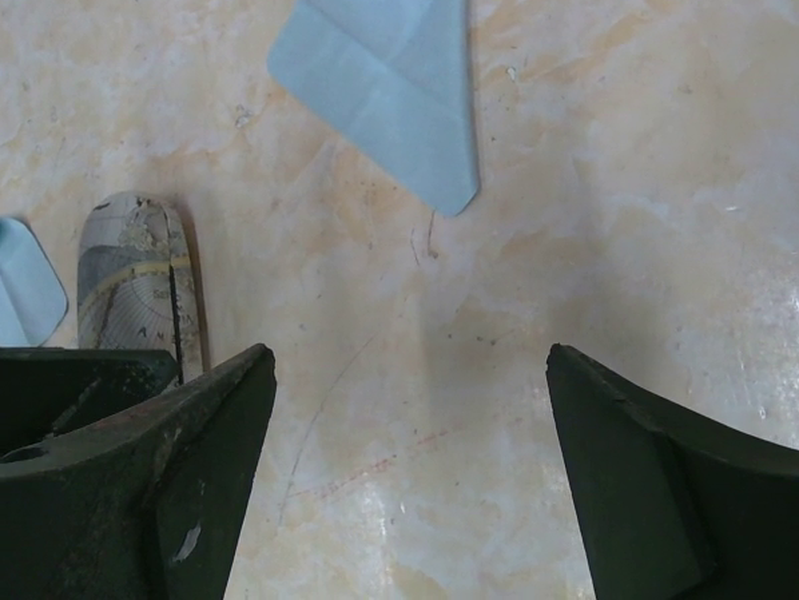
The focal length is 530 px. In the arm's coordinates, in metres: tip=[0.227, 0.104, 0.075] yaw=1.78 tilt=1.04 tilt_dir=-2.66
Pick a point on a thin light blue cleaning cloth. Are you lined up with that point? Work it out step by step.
Thin light blue cleaning cloth: at (372, 46)
Going straight down, the gripper lands at: (484, 351)
Error right in the picture ≈ -0.049 m
Error up in the picture ≈ 0.135 m
Picture right, in the arm's axes = (cos(yaw), sin(yaw)) = (cos(1.78), sin(1.78)) = (-0.208, 0.978)
Picture up, in the arm's axes = (-sin(yaw), cos(yaw)) = (-0.978, -0.208)
Move = error right · picture right + error up · picture up = -0.049 · (-0.208, 0.978) + 0.135 · (-0.978, -0.208) = (-0.122, -0.076) m
Goal = tip + move = (0.227, 0.104) + (-0.122, -0.076) = (0.105, 0.028) m
Length of the move = √((-0.122)² + (-0.076)²) = 0.144 m
Lined up (within 0.02 m)? 0.144 ≥ 0.02, so no
